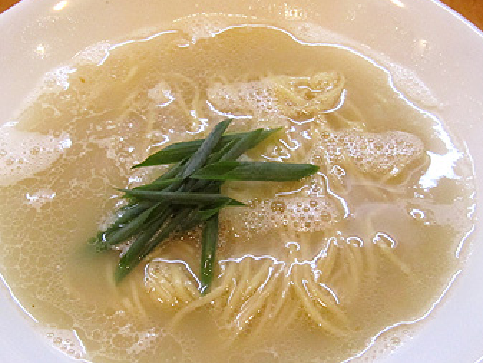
**How far does the camera sit from the green garnish near column 189, row 197, in inches? Use a full sentence.**
From the lens, the green garnish near column 189, row 197 is about 12.4 inches away.

**Estimate how far from the lens point column 72, row 224 is. Measure in inches. Use a full sentence.**
From the viewpoint of this photo, point column 72, row 224 is 13.0 inches away.

**I need to know which is nearer the camera, point column 217, row 26 or point column 324, row 314. Use a full sentence.**
Of point column 217, row 26 and point column 324, row 314, the shallower in depth is point column 324, row 314.

**In this photo, does point column 313, row 52 lie less than 30 inches from the point the shot was taken from?**
yes

**I'd like to know the distance between point column 217, row 26 and the green garnish near column 189, row 197. Measure in inches. Use a full sentence.**
The estimated distance from the green garnish near column 189, row 197 to point column 217, row 26 is 4.2 inches.

**If I drew a straight line from point column 324, row 314 to point column 72, row 224, how long would it be, in inches? Use a full sentence.**
Measured point to point, point column 324, row 314 and point column 72, row 224 are 3.6 inches apart.

